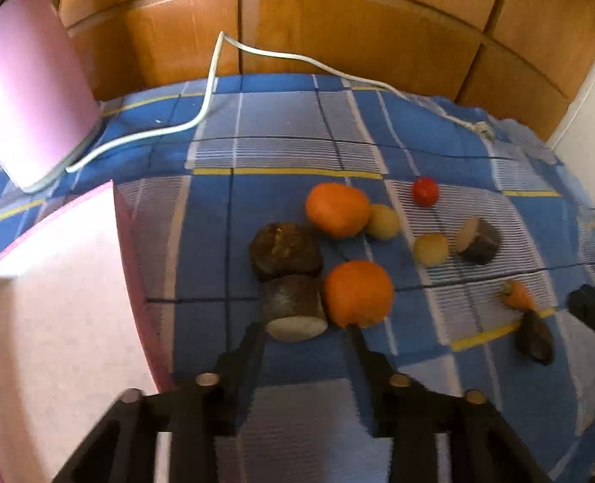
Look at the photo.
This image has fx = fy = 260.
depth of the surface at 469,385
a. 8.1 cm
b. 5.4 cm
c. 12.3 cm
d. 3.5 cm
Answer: c
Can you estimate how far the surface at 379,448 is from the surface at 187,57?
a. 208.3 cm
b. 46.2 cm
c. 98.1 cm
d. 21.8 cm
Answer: b
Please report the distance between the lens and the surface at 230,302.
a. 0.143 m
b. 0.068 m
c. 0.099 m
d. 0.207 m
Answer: a
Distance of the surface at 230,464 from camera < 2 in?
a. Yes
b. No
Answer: b
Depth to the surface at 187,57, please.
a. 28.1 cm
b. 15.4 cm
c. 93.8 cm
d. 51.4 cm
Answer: a
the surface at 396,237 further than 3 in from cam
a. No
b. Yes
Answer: b
